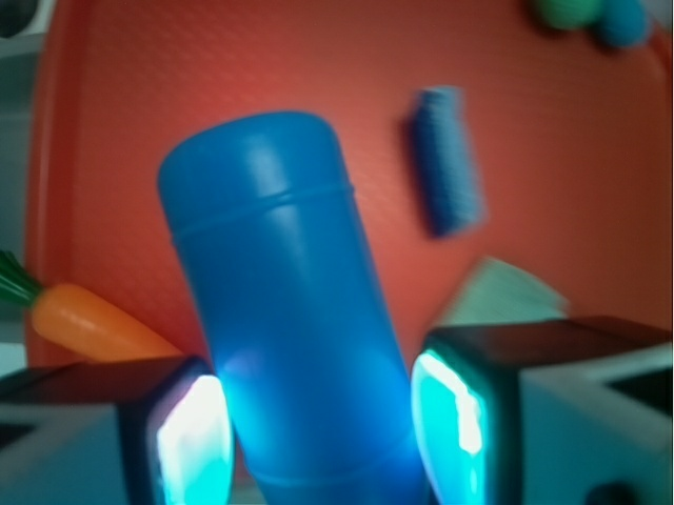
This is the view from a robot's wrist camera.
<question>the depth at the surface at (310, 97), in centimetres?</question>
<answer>Roughly 18cm.</answer>
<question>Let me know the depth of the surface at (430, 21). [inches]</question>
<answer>Roughly 7in.</answer>
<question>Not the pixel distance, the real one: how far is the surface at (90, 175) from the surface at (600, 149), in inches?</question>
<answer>Roughly 12in.</answer>
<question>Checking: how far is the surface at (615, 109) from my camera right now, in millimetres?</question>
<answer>Roughly 198mm.</answer>
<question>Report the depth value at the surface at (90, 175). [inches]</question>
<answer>Roughly 7in.</answer>
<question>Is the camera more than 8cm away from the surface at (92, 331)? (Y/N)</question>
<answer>Y.</answer>
